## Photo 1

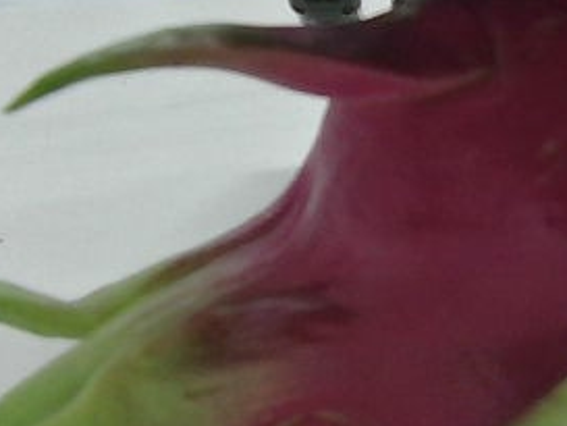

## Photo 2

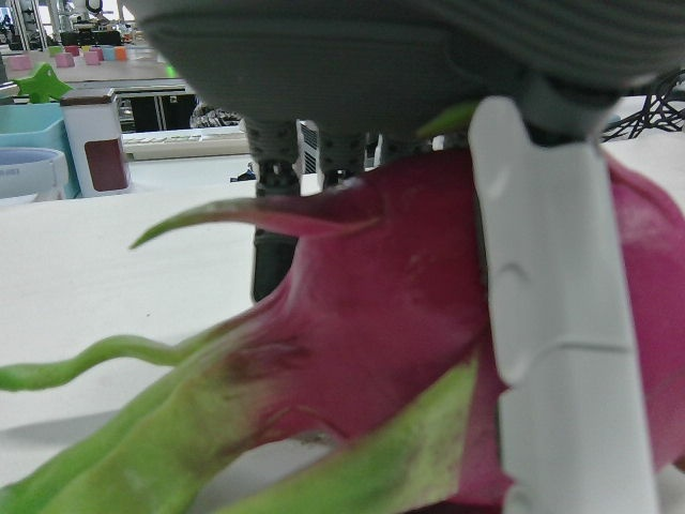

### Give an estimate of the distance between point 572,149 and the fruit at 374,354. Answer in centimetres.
5.6

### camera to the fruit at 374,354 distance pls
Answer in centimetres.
10.5

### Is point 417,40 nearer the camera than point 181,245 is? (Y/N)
Y

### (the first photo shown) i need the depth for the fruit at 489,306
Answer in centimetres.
10.2

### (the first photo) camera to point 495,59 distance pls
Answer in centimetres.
9.8

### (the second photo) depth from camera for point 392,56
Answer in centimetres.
7.7

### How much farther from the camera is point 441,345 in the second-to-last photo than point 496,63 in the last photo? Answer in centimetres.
3.2

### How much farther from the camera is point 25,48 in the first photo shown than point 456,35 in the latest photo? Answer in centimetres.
32.9

